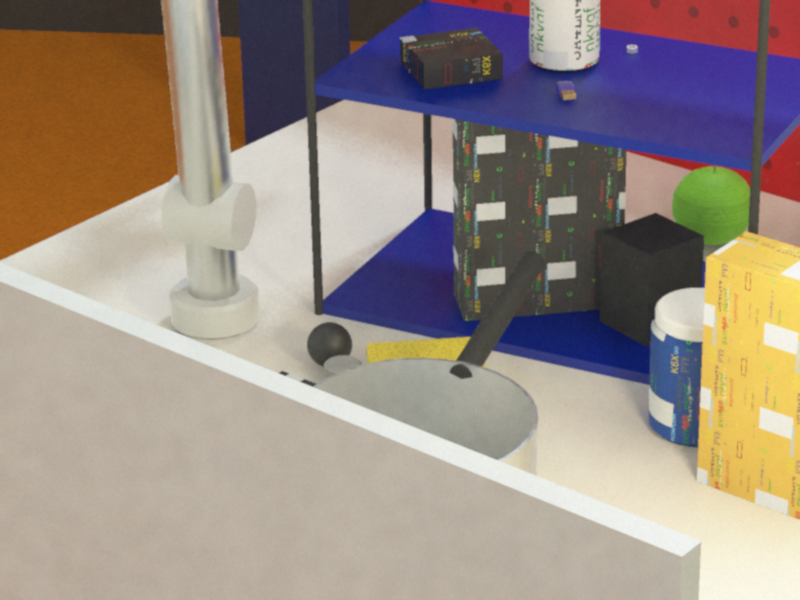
> Which of these is closer to the viewer: point column 693, row 481 or point column 449, row 282?
point column 693, row 481
> Next, the distance between the USB stick @ column 565, row 90 and the box @ column 451, row 58. In metres, please. No need to be exact. Digits only.
0.1
> Depth of the box @ column 451, row 58 from the viewer, in metres? No need to be exact. Digits only.
2.3
> Looking at this photo, what's the depth of the USB stick @ column 565, row 90, in metres? No need to be exact. Digits only.
2.3
> Point column 226, row 49 nearer to the lens than point column 570, row 337?
no
> Which would the camera see as farther away: point column 446, row 155 or point column 448, row 367?
point column 446, row 155
> How far off is point column 201, row 582 from whoever took this picture, in metres? No need to be exact. Digits only.
1.7
> How far would I have to move to get from point column 226, row 49 to point column 446, row 155 in a straight line, in metres? No need to be exact. Digits only.
2.7
